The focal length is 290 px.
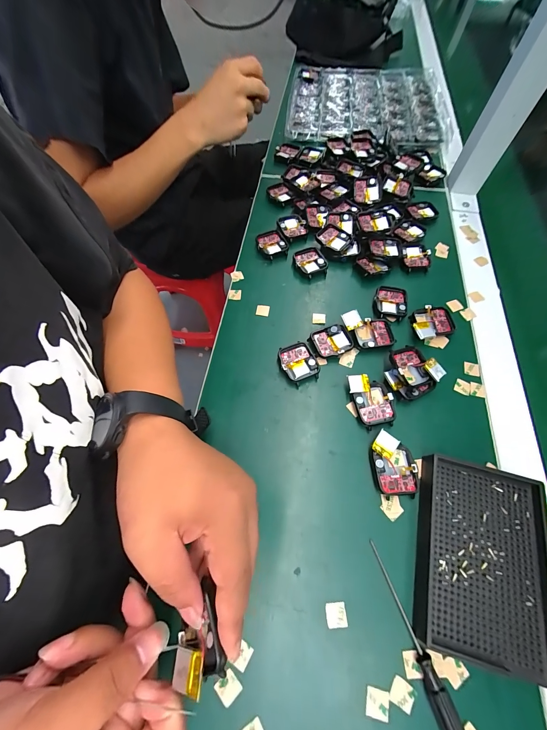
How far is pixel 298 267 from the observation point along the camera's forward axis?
374mm

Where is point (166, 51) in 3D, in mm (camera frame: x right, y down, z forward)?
(-230, -674, 613)

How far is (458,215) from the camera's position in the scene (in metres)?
0.425

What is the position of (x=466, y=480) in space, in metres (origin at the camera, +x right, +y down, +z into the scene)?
(0.171, 0.102, 0.252)

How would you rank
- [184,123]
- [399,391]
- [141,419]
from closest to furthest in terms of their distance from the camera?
1. [141,419]
2. [399,391]
3. [184,123]

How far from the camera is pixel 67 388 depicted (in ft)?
0.598

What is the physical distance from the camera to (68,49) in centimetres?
32.2

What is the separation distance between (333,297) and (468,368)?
172mm

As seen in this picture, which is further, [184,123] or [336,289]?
[184,123]

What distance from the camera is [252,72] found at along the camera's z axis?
0.426 m

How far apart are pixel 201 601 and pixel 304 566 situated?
3.67 inches

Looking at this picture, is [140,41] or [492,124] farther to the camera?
[140,41]

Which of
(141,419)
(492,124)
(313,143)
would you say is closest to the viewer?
(141,419)

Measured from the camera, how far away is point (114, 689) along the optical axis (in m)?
0.155

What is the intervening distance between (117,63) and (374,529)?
630mm

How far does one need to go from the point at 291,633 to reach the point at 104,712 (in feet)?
0.416

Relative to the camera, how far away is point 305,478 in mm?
268

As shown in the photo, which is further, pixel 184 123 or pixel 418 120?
pixel 418 120

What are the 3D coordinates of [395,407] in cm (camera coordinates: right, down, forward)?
(12.3, 4.3, 28.7)

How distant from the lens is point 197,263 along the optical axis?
0.651m

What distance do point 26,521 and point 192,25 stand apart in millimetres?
883

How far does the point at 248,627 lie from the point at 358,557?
102mm

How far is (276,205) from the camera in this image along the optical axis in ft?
1.421
